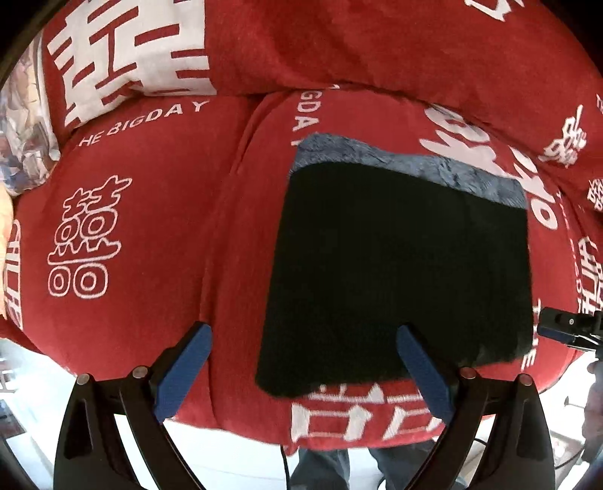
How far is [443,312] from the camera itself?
14.7 cm

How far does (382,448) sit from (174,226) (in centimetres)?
39.0

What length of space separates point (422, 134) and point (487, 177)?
0.147 metres

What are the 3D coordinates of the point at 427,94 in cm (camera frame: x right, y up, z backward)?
(20.1, 26.6, -27.1)

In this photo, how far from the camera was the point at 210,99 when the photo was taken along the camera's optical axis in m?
0.292

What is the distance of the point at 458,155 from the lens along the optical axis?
27.1 centimetres

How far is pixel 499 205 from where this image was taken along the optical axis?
16.7cm

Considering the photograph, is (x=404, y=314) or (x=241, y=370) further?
(x=241, y=370)

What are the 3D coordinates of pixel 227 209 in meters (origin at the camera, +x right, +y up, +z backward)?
(-0.088, 0.055, -0.255)

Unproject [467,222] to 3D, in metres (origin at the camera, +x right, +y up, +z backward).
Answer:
(0.140, 0.030, -0.162)

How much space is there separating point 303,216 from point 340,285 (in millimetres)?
57

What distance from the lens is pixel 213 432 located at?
0.247 metres

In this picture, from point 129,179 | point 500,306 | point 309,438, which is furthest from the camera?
point 129,179

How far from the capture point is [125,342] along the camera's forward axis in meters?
0.205

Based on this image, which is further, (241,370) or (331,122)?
(331,122)

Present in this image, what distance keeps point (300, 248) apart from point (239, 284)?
99mm

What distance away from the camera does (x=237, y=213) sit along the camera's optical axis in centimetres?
25.1

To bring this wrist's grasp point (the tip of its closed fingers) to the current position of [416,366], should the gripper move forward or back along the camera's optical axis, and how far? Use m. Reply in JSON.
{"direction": "back", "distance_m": 0.043}

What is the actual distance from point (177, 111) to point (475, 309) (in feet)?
1.494

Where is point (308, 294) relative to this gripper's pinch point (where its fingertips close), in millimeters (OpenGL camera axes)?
(3, 10, -23)

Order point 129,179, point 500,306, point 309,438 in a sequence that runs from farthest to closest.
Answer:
1. point 129,179
2. point 309,438
3. point 500,306

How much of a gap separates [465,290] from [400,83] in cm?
32.1

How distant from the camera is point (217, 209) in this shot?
256 millimetres

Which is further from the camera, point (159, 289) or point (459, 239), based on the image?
point (159, 289)

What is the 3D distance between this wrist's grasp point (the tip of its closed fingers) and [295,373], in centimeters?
4.6

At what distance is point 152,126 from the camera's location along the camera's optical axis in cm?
26.7

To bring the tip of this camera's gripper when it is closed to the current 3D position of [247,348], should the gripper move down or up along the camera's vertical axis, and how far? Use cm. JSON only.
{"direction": "down", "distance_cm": 5.7}
